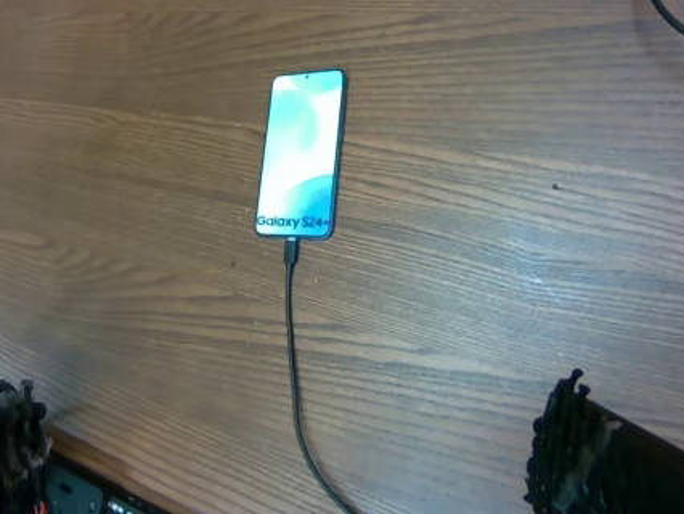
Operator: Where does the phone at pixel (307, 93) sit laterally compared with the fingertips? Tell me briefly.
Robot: I'd say 1.3 cm to the right.
